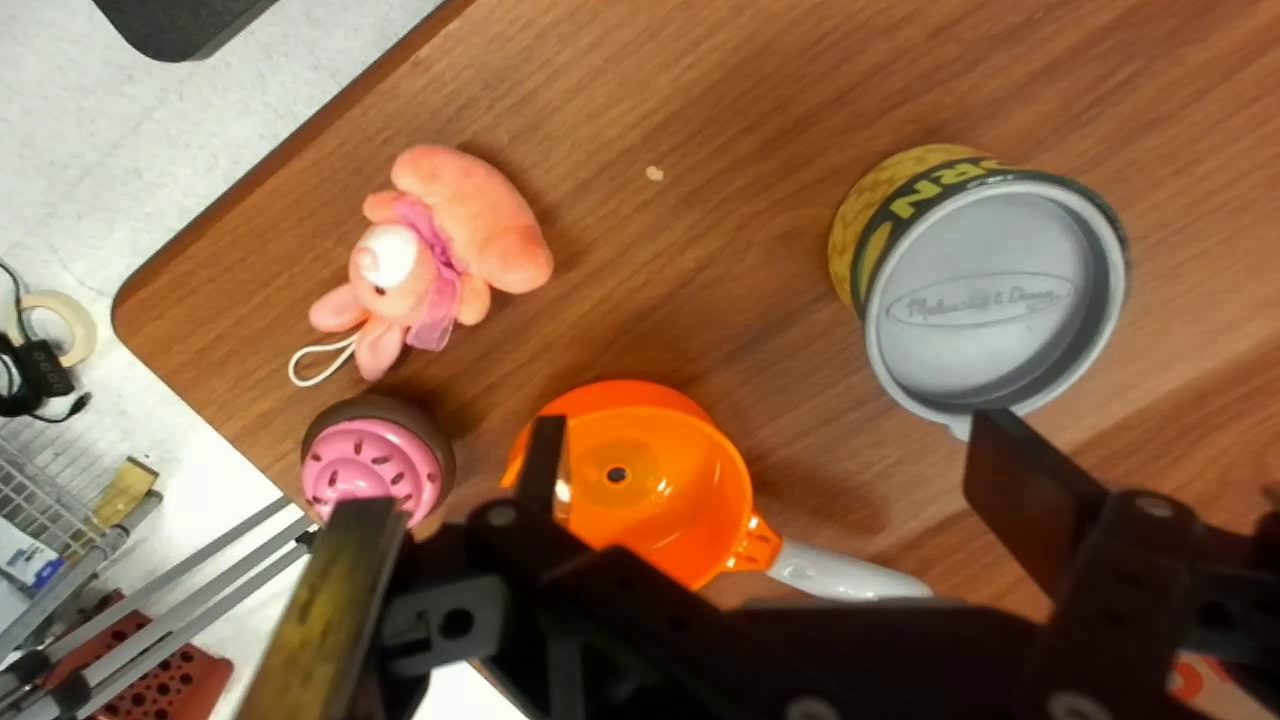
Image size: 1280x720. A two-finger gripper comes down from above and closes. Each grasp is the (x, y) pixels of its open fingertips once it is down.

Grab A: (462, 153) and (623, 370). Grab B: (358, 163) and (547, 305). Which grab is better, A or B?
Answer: B

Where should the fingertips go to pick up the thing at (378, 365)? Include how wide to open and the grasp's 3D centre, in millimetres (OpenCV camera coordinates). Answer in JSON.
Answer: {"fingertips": [[334, 189], [502, 336]], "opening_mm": 69, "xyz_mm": [-70, -30, 237]}

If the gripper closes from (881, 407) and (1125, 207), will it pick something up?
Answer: Yes

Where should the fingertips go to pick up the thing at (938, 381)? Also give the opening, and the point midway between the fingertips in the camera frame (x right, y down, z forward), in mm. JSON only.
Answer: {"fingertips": [[845, 378], [1067, 138]], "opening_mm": 90, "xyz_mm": [91, -27, 216]}

